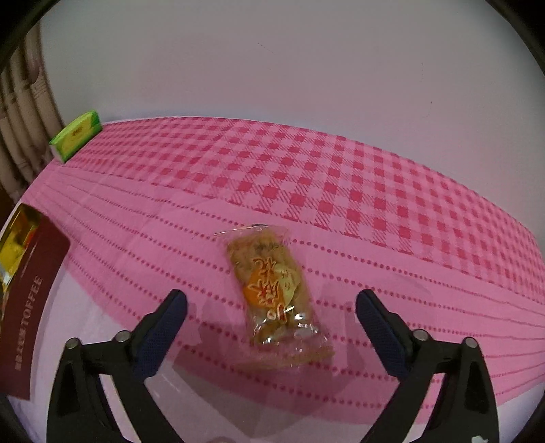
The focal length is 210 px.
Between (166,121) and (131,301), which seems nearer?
(131,301)

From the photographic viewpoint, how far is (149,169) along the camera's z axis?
21.8cm

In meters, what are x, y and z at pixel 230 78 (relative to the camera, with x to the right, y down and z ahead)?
(-0.057, -0.215, 0.234)

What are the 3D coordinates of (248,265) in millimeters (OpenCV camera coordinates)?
(-14, 21, 126)

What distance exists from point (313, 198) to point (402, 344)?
0.143 metres

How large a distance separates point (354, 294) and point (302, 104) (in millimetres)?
236

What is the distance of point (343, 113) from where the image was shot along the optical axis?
22.8cm

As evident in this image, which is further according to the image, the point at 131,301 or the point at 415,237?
the point at 415,237

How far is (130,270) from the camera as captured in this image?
0.140 metres

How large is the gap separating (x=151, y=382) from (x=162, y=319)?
0.070 metres

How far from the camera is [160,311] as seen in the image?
0.260 feet

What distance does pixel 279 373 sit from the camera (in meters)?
0.103

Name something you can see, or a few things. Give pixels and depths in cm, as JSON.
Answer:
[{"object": "snack", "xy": [272, 286], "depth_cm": 11.6}]

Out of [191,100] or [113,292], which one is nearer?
[113,292]

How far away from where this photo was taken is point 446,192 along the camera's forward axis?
0.193 m

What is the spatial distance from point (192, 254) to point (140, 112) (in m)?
0.392

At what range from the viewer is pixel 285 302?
112mm

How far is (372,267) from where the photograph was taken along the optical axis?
14.1 centimetres
